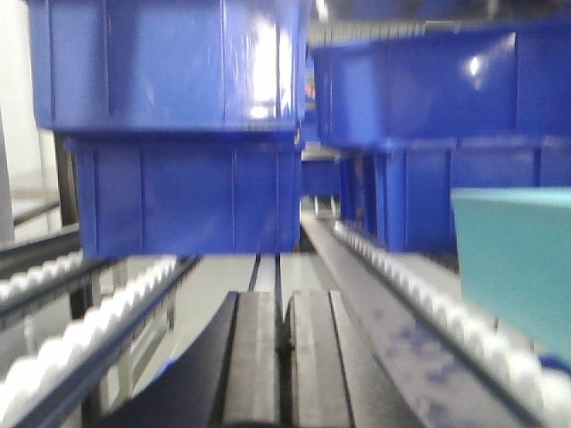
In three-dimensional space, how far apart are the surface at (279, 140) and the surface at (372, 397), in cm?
54.1 centimeters.
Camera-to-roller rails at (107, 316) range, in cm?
40.1 centimeters.
